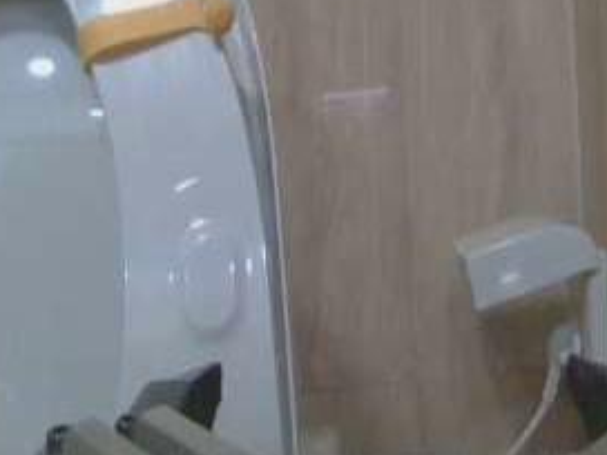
From the camera's viewpoint, is point <442, 328> closer in than point <148, 72>?
no
Tell me how far it is between point <556, 101> and point <148, 72>.
The distance of point <556, 101> from point <148, 72> is about 46.1 cm.
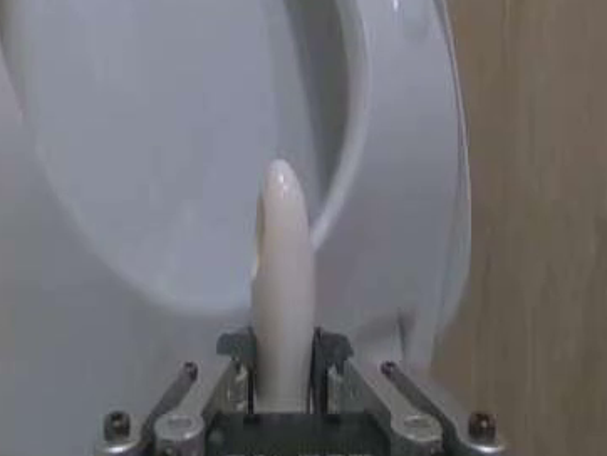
From the camera's viewpoint, is point <36, 207> closer in than point <129, 217>?
yes
Tell me how far it is between point <36, 207> and point <129, 217>.
The distance of point <36, 207> from point <129, 217> is about 9.9 cm.
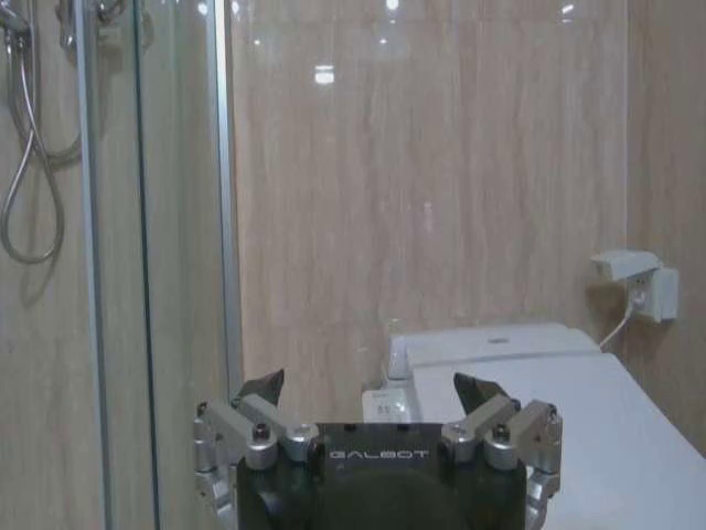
From the camera's viewpoint, is point <447, 211> closer in than point <661, 487>?
no
Tell me how far it is between point <55, 138> and point <646, 30>.
The distance of point <55, 138> from point <646, 30> is about 153.9 cm.
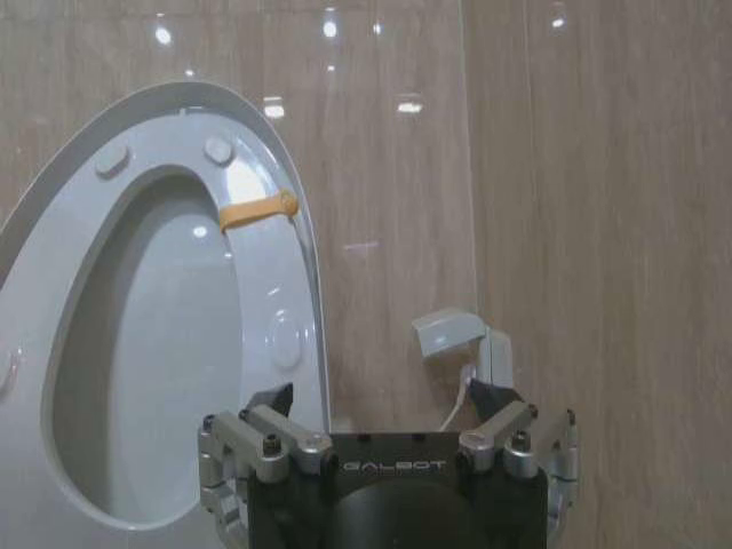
From the camera's viewpoint, is point <550, 245> closer in than point <34, 474>?
no
Tell me how far it is between point <34, 474> and point <626, 339>.
The distance of point <34, 474> from point <626, 339> is about 59.9 cm.
